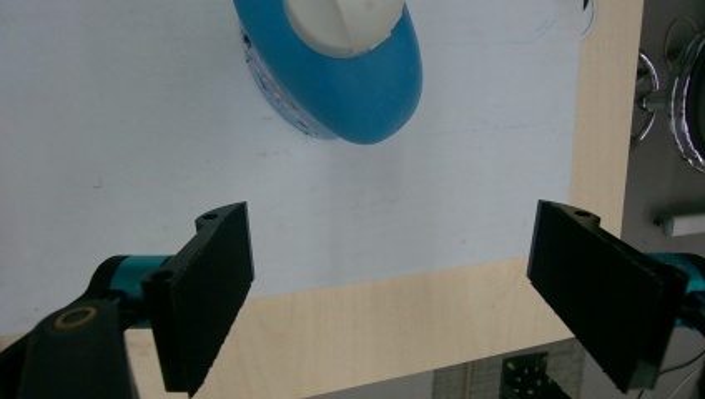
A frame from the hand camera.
How much distance separates the camera from the point at <526, 90>? 320 mm
Note to self: check how much farther the point at <473, 170> is from the camera than the point at <57, 363>. 277 mm
How far is the point at <473, 170> from the point at <152, 236>? 269 mm
If you measured from the camera, would the point at <664, 34> or the point at <152, 236> be closer? the point at <152, 236>
For the log: distance between the point at <185, 90> and the point at <57, 363>? 248 mm
How far does the camera sit from the point at <286, 248>? 297 mm
Give an estimate of the distance between the point at <664, 34> and the point at <286, 248>. 1536 mm
